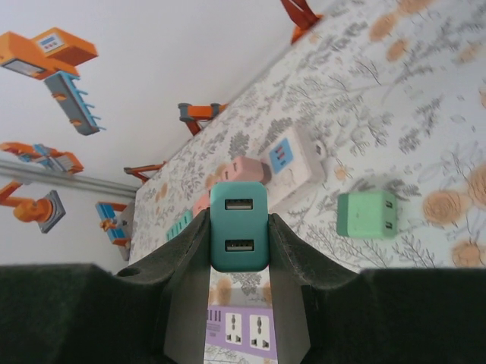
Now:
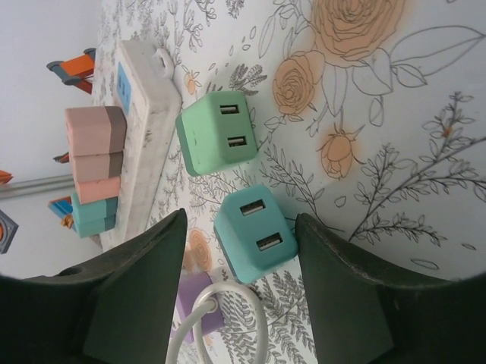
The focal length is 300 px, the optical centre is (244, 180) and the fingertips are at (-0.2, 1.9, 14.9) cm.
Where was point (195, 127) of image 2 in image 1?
[361, 207]
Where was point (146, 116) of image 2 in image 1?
[302, 182]
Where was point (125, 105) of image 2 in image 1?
[276, 166]
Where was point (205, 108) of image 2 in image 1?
[377, 200]
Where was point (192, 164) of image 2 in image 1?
[346, 228]
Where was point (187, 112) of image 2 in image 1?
[356, 196]
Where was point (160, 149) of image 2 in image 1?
[288, 205]
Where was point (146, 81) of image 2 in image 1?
[309, 160]
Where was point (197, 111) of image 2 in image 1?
[367, 198]
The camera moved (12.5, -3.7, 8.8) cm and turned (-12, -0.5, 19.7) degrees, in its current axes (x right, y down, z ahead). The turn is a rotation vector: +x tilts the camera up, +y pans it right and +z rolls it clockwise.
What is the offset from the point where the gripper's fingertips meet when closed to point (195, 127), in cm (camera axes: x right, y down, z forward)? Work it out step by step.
Same point in image 1: (361, 207)
Lens distortion: small
Without the rotation = (361, 207) rotated by (12, 0.5, -19.7) degrees = (357, 103)
Shift in x = 357 − 195 = 162 px
Pixels from centre = 357 − 244 = 113 px
Depth = (focal length × move right − pixels from centre × move ahead) / shift = (300 × 12.5 − 113 × 8.8) / 162 = (3750 − 994.4) / 162 = 2755.6 / 162 = 17.0 cm
Right of the camera = (x − centre x) × depth / focal length = (195 − 244) × 17.0 / 300 = -2.8 cm
Down from the camera = (y − centre y) × depth / focal length = (127 − 180) × 17.0 / 300 = -3.0 cm
From the fingertips = (right, down, depth) − fingertips = (-2.8, -3.0, 17.0) − (-0.2, 1.9, 14.9) = (-2.6, -4.9, 2.1) cm
If I closed now, would that point be between the fingertips? no
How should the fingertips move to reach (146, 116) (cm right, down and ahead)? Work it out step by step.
Same point in image 1: (302, 182)
Lens distortion: small
Without the rotation = (302, 182) rotated by (12, 0.5, -19.7) degrees = (293, 99)
Shift in x = 293 − 146 = 147 px
Pixels from centre = 293 − 244 = 49 px
Depth = (focal length × move right − pixels from centre × move ahead) / shift = (300 × 12.5 − 49 × 8.8) / 147 = (3750 − 431.2) / 147 = 3318.8 / 147 = 22.6 cm
Right of the camera = (x − centre x) × depth / focal length = (146 − 244) × 22.6 / 300 = -7.4 cm
Down from the camera = (y − centre y) × depth / focal length = (116 − 180) × 22.6 / 300 = -4.8 cm
From the fingertips = (right, down, depth) − fingertips = (-7.4, -4.8, 22.6) − (-0.2, 1.9, 14.9) = (-7.2, -6.7, 7.7) cm
If I closed now, would that point be between the fingertips? no
